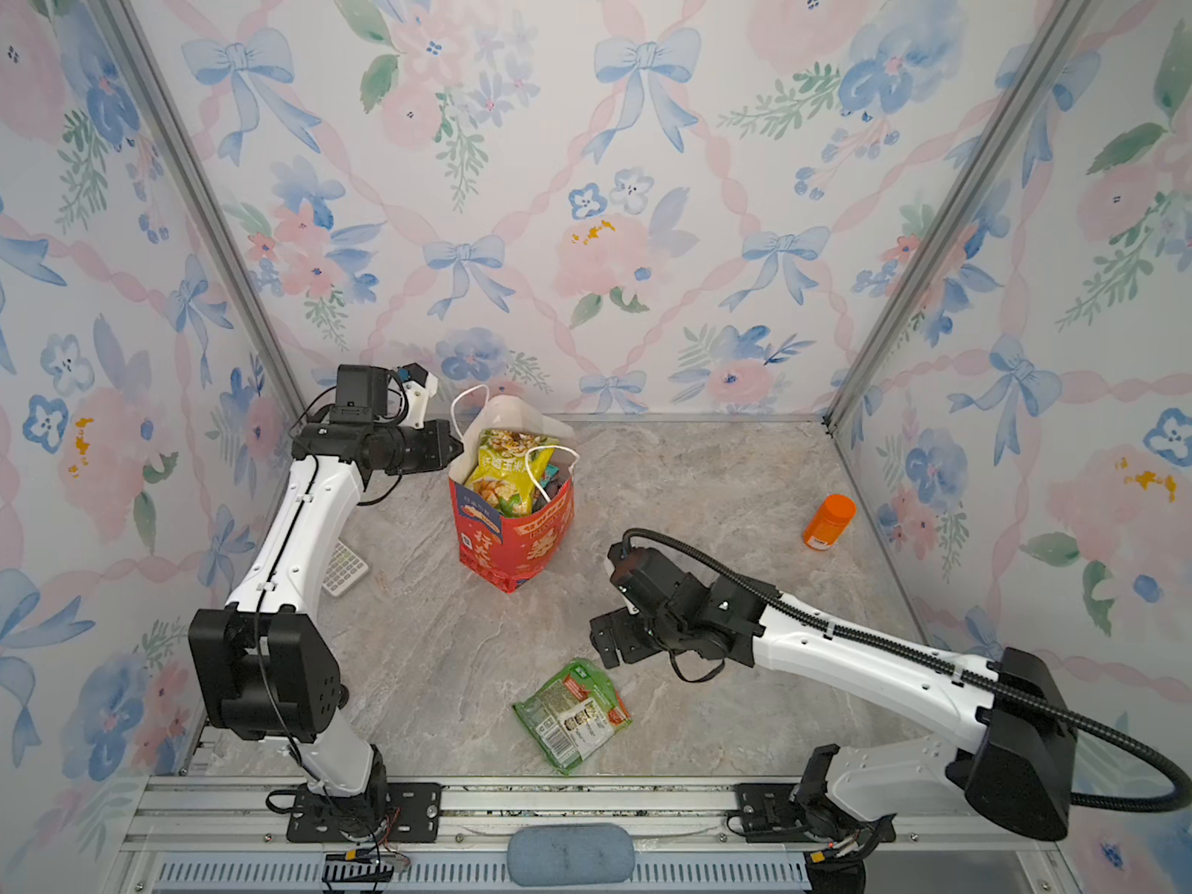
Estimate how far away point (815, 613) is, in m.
0.52
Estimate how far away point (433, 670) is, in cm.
88.0
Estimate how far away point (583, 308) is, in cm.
106.6
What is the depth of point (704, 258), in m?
0.99
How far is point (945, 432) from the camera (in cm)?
93.8
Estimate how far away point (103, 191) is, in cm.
69.6
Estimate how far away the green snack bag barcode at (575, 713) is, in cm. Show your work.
Opposite edges: (536, 743), (614, 683)
Physical size ≈ 14.6 cm
Apparent size = sqrt((614 - 536)^2 + (743 - 683)^2) = 98 px
Focal length ≈ 560 px
Depth = focal length * physical size / apparent size = 560 * 14.6 / 98 = 83.4 cm
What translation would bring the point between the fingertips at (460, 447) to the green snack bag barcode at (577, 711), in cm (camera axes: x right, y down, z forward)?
17.4, 39.5, -0.8
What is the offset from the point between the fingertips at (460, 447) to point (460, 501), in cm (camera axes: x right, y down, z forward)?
-0.1, 8.2, -0.2
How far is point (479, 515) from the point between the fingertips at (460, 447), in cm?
10.6
